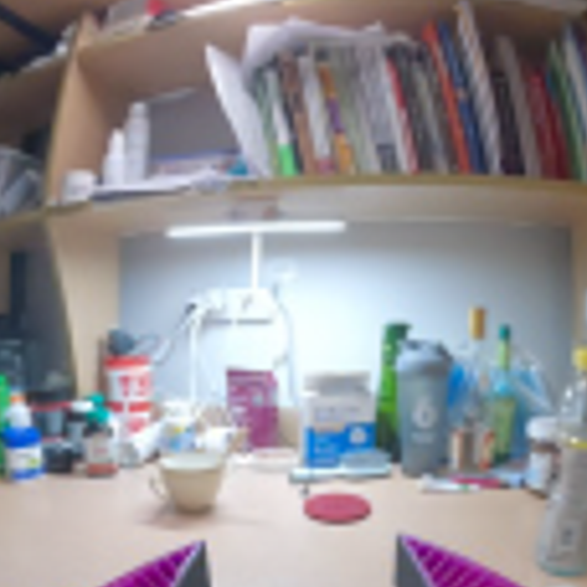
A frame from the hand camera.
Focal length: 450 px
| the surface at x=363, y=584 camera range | 37.1 cm |
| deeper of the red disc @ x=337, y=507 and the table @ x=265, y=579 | The red disc |
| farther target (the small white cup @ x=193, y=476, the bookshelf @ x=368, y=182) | The bookshelf |
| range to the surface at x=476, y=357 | 69.4 cm |
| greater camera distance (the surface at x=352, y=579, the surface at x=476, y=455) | The surface at x=476, y=455 |
